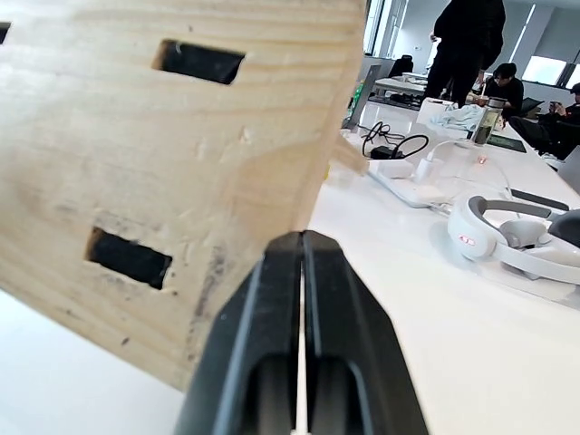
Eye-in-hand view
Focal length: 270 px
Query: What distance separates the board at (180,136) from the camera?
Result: about 0.112 m
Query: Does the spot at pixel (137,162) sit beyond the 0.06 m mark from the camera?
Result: yes
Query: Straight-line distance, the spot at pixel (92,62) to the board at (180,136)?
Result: about 0.060 m
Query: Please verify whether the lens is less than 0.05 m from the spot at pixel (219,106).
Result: no
